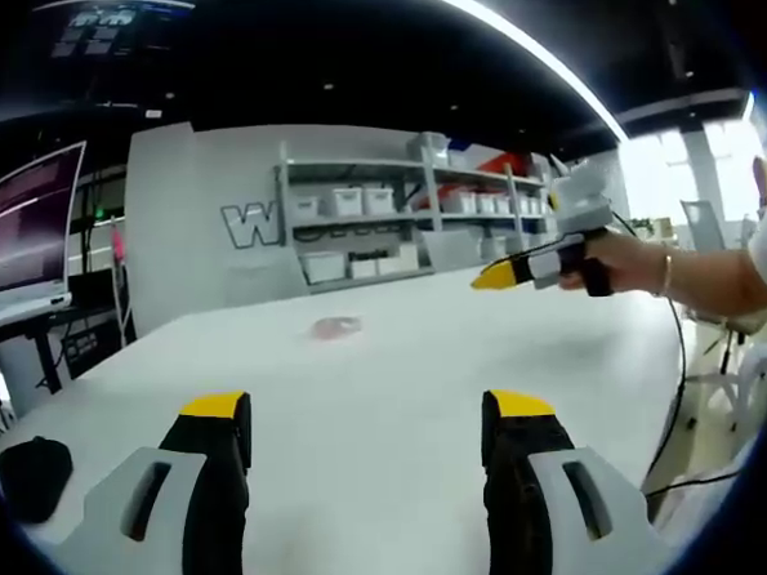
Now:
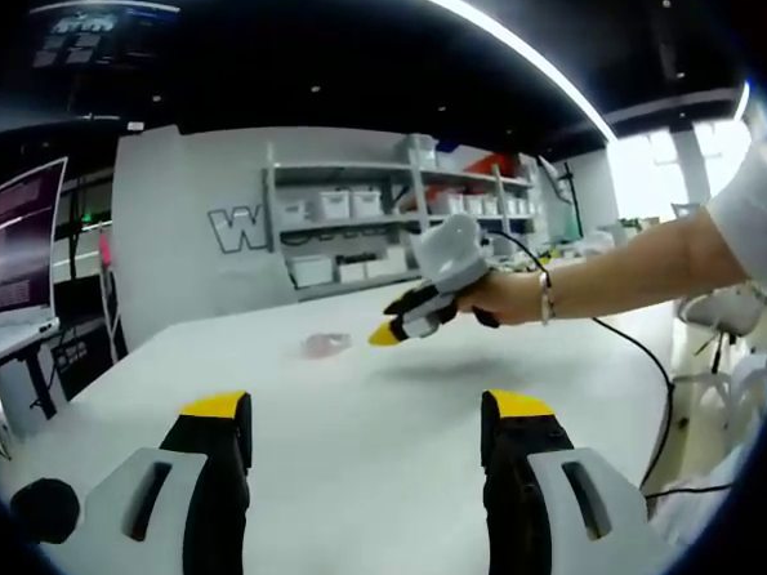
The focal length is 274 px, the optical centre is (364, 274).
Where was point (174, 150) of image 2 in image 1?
[188, 146]
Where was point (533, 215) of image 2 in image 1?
[545, 215]
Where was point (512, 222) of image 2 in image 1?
[524, 221]
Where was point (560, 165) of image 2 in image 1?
[571, 164]
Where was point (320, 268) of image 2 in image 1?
[332, 264]
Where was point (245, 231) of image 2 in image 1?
[258, 227]
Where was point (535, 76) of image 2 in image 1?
[546, 75]
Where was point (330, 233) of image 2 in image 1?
[343, 230]
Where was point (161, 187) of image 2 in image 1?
[174, 183]
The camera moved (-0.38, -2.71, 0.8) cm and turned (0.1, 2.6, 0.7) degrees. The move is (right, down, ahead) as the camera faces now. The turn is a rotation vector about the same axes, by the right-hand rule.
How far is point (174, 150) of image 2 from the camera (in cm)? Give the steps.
Same point in image 1: (188, 146)
Lens distortion: too large to triangulate
Depth by eye ≈ 218.5 cm
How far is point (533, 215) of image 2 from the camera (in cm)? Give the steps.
Same point in image 1: (545, 215)
Lens distortion: too large to triangulate
Depth by eye ≈ 363.0 cm
